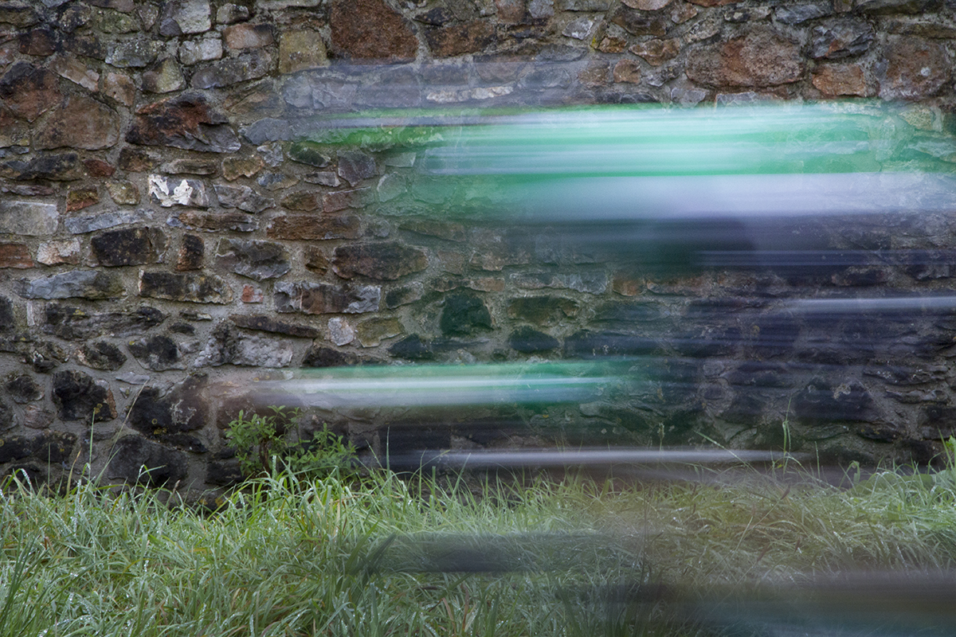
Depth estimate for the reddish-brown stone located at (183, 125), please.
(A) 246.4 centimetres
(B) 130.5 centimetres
(A) 246.4 centimetres
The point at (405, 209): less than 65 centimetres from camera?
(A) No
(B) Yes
(A) No
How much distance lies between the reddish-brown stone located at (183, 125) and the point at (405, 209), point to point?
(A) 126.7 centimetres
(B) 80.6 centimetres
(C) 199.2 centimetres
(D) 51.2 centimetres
(A) 126.7 centimetres
